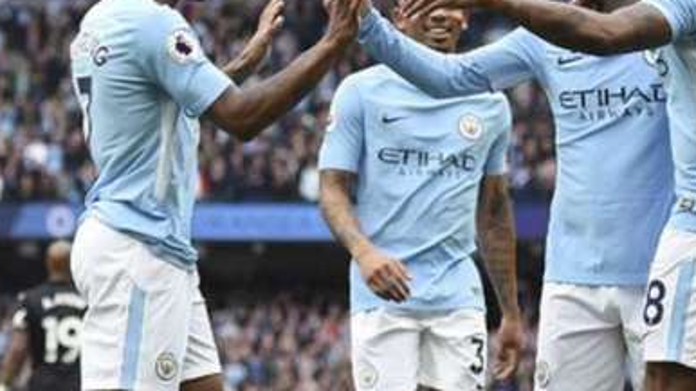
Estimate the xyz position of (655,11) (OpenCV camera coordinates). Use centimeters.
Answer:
(88, -53, 642)

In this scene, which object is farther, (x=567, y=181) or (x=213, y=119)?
(x=567, y=181)

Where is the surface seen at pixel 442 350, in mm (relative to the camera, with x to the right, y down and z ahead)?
(386, 633, 9046)

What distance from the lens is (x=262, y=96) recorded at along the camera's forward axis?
6.55m

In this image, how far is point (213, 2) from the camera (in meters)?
39.4

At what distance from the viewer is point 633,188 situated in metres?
7.96

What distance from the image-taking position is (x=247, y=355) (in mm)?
32370

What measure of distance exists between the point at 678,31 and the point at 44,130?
30.2 meters

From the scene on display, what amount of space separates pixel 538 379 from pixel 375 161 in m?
1.64

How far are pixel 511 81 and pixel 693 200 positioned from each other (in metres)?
1.30

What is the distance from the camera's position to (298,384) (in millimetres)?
30935

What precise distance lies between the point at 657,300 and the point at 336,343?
2566cm

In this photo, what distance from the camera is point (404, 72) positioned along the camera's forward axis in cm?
757

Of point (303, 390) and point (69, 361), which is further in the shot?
point (303, 390)

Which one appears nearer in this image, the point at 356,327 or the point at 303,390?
the point at 356,327

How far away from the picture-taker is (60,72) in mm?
38031

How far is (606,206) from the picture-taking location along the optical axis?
7.99 metres

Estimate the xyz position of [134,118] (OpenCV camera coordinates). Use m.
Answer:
(-0.66, -0.24, 6.86)

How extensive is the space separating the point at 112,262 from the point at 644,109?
222cm

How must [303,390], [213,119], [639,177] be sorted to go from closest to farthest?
[213,119]
[639,177]
[303,390]

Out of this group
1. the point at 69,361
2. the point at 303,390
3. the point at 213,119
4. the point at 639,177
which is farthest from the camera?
the point at 303,390

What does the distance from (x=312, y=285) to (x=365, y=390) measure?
27.7m

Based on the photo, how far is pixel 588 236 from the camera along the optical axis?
8.00 m
